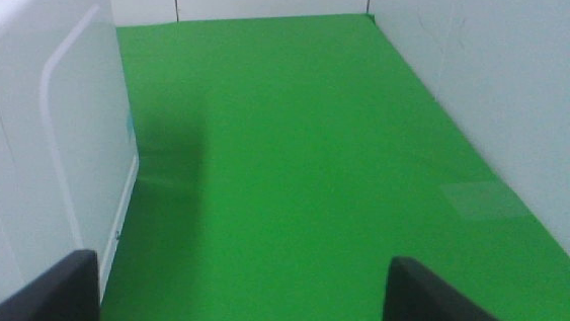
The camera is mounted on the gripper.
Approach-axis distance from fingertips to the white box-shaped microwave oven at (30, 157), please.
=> Roughly 15.7 centimetres.
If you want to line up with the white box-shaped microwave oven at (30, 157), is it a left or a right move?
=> Hmm, left.
